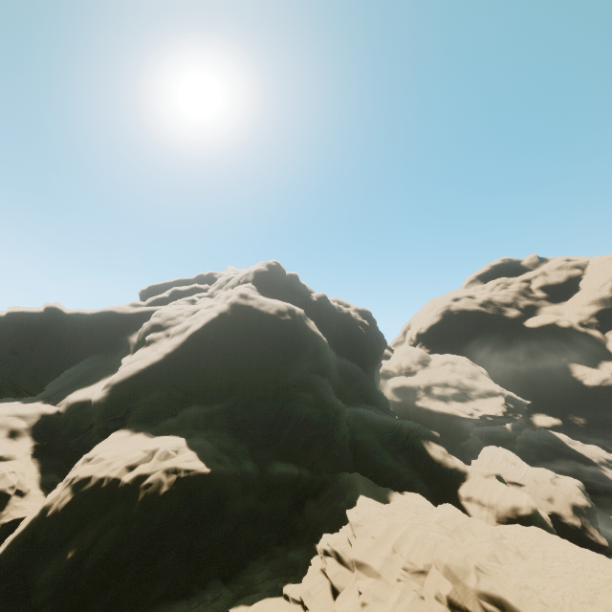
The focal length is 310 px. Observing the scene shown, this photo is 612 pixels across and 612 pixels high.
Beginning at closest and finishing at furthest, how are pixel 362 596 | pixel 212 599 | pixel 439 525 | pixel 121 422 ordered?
pixel 362 596 → pixel 212 599 → pixel 439 525 → pixel 121 422

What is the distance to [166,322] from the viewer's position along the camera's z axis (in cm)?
3688

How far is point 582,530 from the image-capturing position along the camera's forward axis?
38.4 metres

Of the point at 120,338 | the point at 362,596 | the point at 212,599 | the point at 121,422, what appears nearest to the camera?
the point at 362,596

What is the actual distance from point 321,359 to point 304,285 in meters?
22.5

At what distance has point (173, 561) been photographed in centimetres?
1661

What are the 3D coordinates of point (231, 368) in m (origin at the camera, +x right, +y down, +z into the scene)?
(-7.58, 6.40, 31.28)

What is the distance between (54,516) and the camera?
55.2 ft

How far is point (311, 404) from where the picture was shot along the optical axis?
104 ft

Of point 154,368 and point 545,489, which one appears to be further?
point 545,489

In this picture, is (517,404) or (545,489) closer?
(545,489)

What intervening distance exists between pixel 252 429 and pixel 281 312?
14125mm

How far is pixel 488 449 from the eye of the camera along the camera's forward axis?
54.6 metres

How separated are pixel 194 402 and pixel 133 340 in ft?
43.1

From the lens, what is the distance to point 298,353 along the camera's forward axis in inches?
1351

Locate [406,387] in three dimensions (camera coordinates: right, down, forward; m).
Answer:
(26.29, 21.31, 79.75)

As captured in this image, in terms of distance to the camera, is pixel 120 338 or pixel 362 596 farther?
pixel 120 338

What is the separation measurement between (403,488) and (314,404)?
1213 centimetres

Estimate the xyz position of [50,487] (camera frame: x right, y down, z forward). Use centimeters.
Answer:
(-1808, 1281, 2162)

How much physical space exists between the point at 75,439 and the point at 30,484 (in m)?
4.50

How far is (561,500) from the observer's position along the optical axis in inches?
1647

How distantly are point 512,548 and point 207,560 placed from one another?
19024mm

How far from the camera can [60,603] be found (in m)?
14.3
